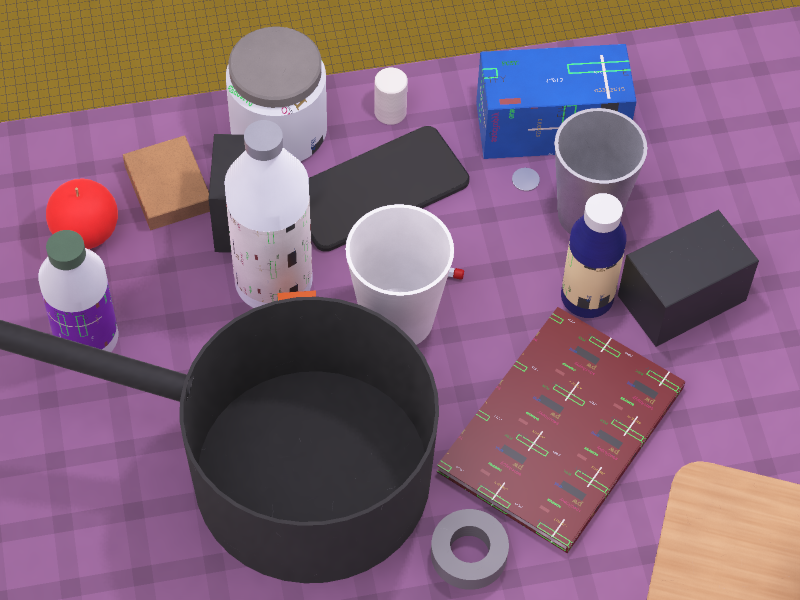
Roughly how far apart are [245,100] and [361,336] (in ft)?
0.827

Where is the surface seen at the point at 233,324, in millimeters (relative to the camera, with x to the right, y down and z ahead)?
(-132, 19, 1545)

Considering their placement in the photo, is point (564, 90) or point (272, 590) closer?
point (272, 590)

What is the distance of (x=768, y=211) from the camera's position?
174.8 centimetres

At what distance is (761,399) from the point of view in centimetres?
164.8

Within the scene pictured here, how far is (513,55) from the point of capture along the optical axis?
68.48 inches

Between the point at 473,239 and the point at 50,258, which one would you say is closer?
the point at 50,258

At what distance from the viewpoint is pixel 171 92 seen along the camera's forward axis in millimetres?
2850

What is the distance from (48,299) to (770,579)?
0.611m

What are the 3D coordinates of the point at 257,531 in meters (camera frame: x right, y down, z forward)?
(-0.108, 0.175, 1.482)

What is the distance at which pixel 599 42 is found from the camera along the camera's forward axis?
1.845m

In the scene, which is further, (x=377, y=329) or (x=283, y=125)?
(x=283, y=125)

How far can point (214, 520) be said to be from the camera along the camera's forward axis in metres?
1.532

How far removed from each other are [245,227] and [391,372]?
0.168 meters

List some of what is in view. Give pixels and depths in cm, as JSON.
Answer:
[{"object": "pot", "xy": [292, 431], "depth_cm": 162.0}, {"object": "bottle", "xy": [268, 218], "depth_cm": 156.1}]

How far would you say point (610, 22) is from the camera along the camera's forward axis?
2.932 metres

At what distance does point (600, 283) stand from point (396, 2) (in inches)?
54.63

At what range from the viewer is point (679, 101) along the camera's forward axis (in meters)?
1.810
